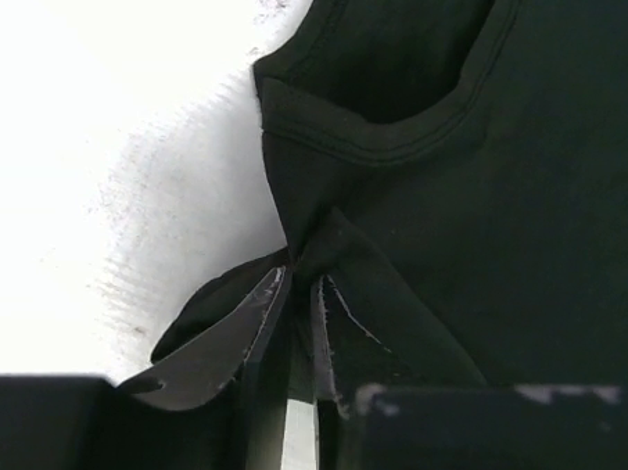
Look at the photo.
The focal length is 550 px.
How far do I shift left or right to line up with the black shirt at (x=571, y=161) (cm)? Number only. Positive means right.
11.7
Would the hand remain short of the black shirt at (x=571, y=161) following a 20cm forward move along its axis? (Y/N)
N.
